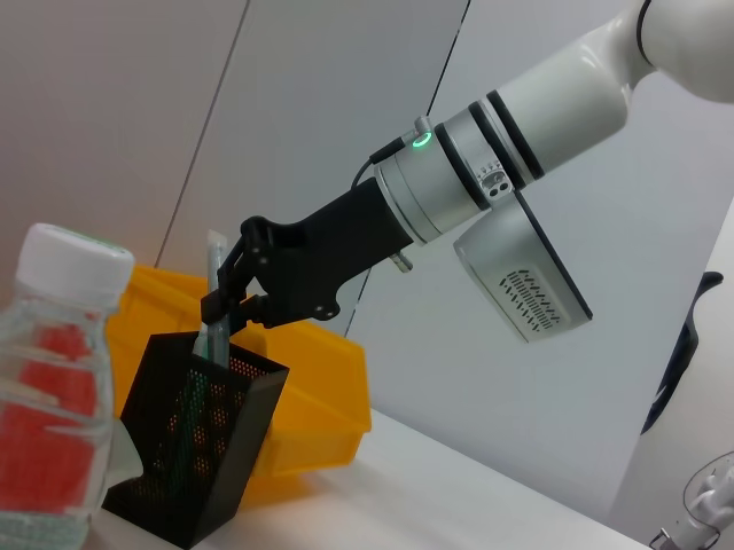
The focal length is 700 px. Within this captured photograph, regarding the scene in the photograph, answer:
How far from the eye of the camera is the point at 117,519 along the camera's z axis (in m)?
0.422

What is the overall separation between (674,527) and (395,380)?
4.396 ft

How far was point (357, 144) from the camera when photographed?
0.864 meters

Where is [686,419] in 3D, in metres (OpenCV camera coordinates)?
(1.066, 0.465, 2.303)

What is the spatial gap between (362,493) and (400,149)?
341 mm

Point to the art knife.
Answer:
[216, 287]

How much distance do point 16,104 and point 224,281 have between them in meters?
0.197

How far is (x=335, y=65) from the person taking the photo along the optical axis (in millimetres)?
771

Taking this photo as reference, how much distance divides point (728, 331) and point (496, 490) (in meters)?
1.819

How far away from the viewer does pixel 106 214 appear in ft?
1.900

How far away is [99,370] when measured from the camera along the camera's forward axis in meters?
0.212

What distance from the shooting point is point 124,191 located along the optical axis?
58.7 centimetres

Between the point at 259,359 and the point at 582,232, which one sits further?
the point at 582,232

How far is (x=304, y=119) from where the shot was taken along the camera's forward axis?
75.8cm

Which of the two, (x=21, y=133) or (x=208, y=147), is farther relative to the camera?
(x=208, y=147)

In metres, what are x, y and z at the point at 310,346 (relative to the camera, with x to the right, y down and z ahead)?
(-0.045, 0.062, 0.631)

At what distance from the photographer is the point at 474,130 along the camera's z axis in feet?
1.302

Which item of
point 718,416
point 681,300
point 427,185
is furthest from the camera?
point 718,416
